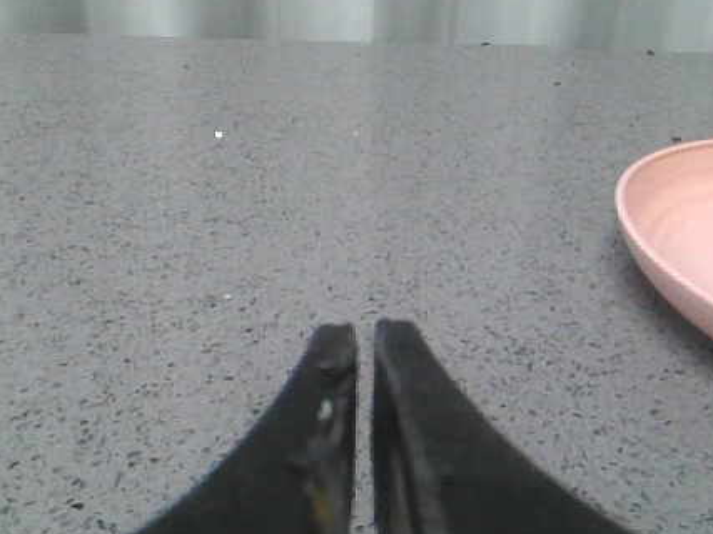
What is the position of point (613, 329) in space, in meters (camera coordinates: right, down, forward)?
(0.090, 0.022, 0.293)

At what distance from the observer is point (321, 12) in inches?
24.70

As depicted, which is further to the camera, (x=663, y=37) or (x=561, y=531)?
(x=663, y=37)

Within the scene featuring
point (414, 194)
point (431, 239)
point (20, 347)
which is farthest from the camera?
point (414, 194)

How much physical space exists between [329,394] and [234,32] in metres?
0.595

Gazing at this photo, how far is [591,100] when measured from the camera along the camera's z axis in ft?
1.734

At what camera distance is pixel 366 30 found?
628 millimetres

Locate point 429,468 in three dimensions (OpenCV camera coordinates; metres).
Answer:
(0.007, 0.018, 0.077)

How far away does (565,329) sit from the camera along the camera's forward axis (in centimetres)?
29.2

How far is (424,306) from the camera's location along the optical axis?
30.2 cm

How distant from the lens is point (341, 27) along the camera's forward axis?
0.630 m

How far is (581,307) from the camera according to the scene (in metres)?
0.305

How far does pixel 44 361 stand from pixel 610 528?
0.758ft

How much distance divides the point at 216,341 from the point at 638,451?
0.135 meters

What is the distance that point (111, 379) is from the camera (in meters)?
0.259

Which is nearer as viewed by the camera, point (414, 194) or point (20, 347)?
point (20, 347)

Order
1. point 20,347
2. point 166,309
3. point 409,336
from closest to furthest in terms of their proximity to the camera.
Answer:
point 409,336
point 20,347
point 166,309

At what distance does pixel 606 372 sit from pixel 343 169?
0.186 meters

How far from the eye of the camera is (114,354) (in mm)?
270

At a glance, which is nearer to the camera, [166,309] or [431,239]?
[166,309]

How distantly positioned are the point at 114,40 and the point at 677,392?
500mm

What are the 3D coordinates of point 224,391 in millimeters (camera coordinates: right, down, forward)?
(-40, 38, 256)

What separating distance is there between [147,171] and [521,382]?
22.1cm
